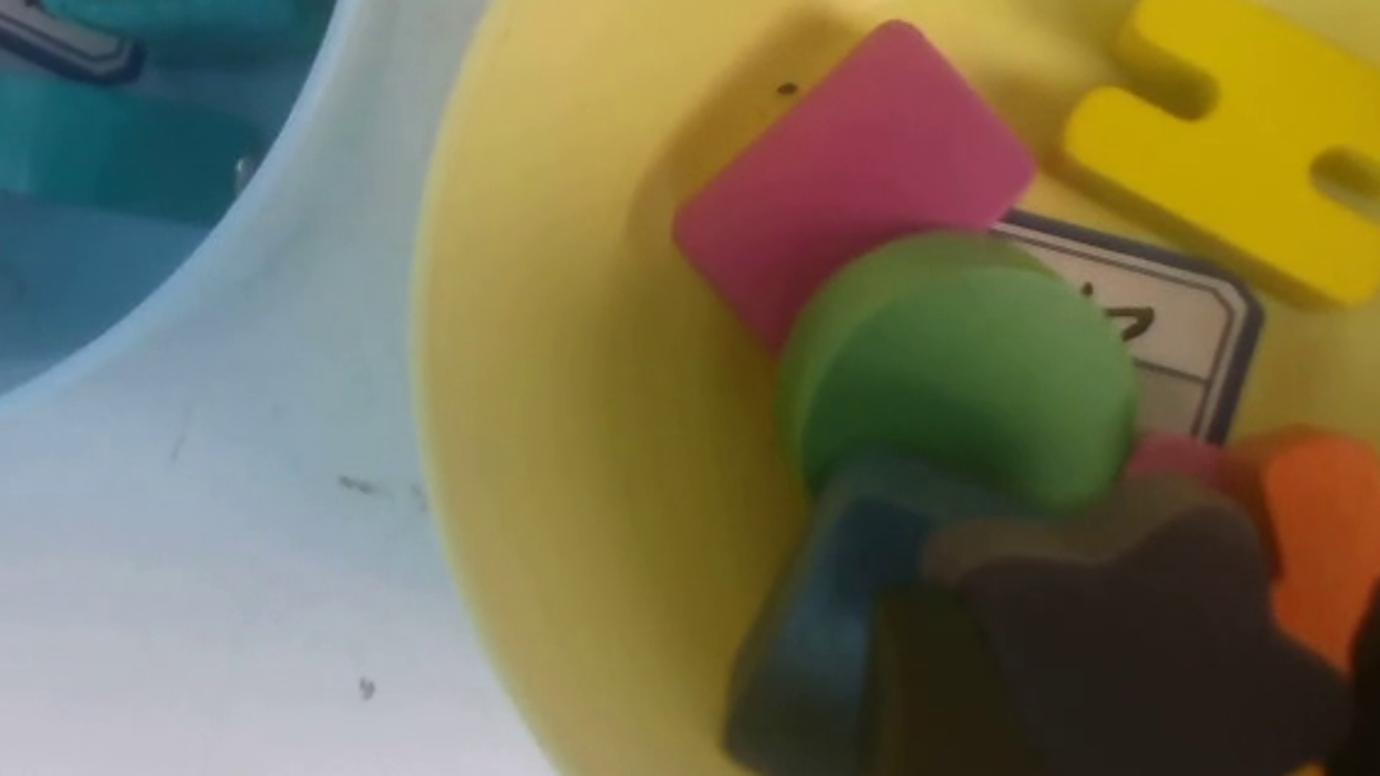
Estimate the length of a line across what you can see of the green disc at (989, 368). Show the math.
Real size ≈ 3.4 cm
Opposite edges: (781, 353), (1136, 379)
Size in the image = √((1136 − 781)² + (379 − 353)²) = 356 px
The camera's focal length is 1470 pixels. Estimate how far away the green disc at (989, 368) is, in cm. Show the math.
Depth = focal length × real size ÷ size in the image = 1470 × 3.4 ÷ 356 = 14.0 cm
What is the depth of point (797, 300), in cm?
15.2
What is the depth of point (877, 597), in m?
0.119
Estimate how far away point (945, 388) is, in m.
0.141
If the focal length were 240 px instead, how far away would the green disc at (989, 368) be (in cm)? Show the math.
Depth = focal length × real size ÷ size in the image = 240 × 3.4 ÷ 356 = 2.3 cm
